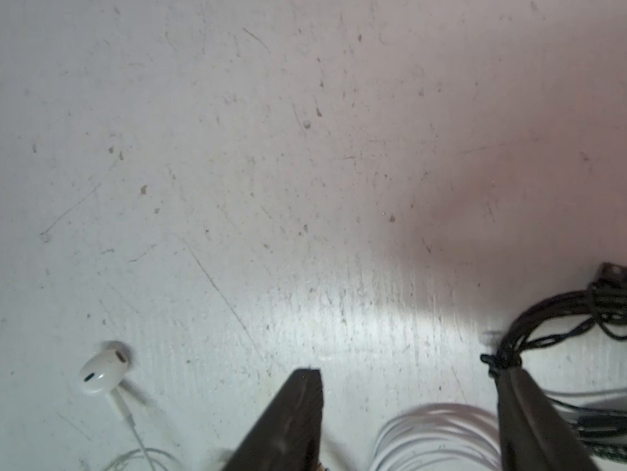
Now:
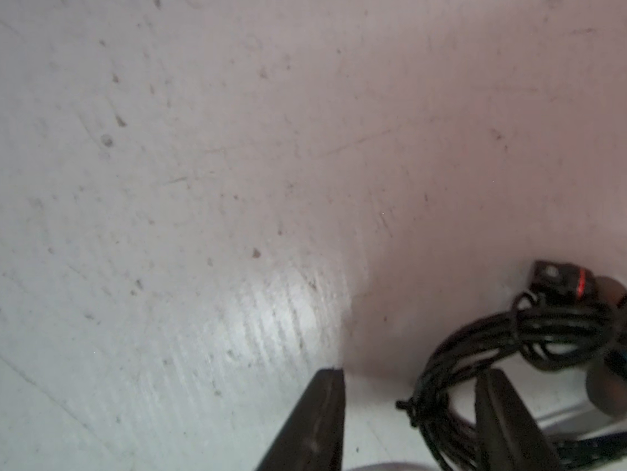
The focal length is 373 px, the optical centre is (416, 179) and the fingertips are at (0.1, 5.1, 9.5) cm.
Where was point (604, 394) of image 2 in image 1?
out of view
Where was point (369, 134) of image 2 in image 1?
[488, 144]
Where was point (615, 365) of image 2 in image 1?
out of view
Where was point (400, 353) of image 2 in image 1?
[488, 314]
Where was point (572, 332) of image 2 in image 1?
out of view
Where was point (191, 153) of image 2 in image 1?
[361, 141]
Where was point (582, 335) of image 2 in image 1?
out of view
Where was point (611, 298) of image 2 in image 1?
out of view
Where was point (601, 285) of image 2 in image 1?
out of view
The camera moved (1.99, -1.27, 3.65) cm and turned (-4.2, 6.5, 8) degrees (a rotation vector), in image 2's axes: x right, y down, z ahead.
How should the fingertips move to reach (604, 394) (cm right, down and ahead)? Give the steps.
Match in image 1: out of view, so can't triangulate
Depth ≈ 9.9 cm
Right of the camera ≈ 5.0 cm
Down from the camera ≈ 5.3 cm
From the fingertips = (right, down, depth) - fingertips = (5.0, 5.3, 9.9) - (0.1, 5.1, 9.5) = (4.9, 0.2, 0.4) cm
Would closing now pinch that exact spot? maybe
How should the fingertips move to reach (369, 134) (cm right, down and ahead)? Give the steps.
Match in image 1: (488, 144)
Lens distortion: small
Without the rotation = (488, 144) rotated by (4.2, -6.5, -8) degrees = (438, 110)
Parallax in x = 438 - 369 = 69 px
Pixels from centre = 438 - 416 = 22 px
Depth = (focal length · move right - pixels from centre · move ahead) / parallax = (373 · 1.99 - 22 · 3.65) / 69 = (742.27 - 80.3) / 69 = 661.97 / 69 = 9.6 cm
Right of the camera = (x - centre x) · depth / focal length = (369 - 416) · 9.6 / 373 = -1.2 cm
Down from the camera = (y - centre y) · depth / focal length = (134 - 179) · 9.6 / 373 = -1.2 cm
From the fingertips = (right, down, depth) - fingertips = (-1.2, -1.2, 9.6) - (0.1, 5.1, 9.5) = (-1.3, -6.3, 0.1) cm
Would closing now pinch that exact spot? no
